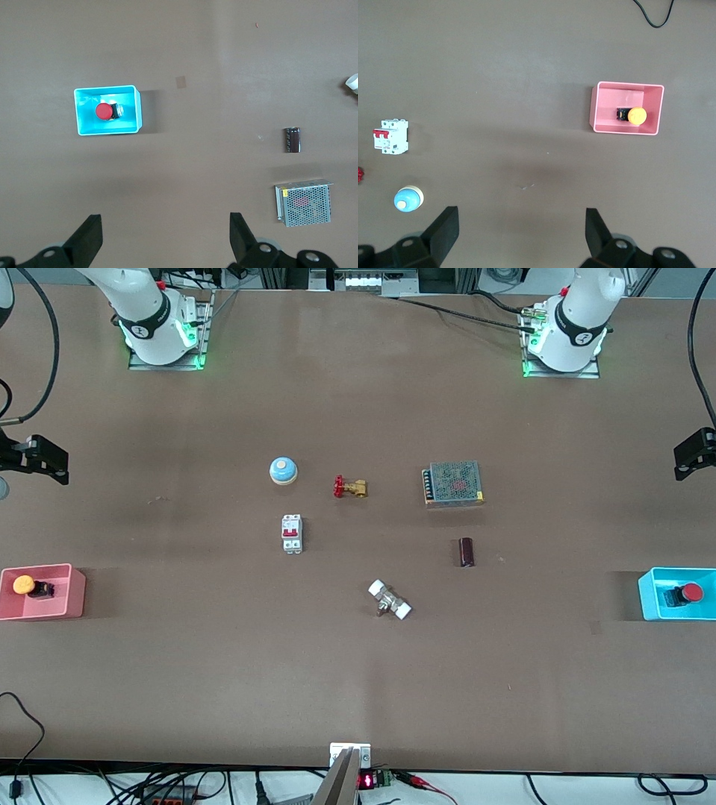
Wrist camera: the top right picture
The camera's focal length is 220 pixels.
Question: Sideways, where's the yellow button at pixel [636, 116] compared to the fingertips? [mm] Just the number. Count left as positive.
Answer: -221

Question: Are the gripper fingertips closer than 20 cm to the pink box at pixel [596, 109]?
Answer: Nope

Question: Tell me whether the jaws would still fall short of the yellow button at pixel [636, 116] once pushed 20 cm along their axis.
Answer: Yep

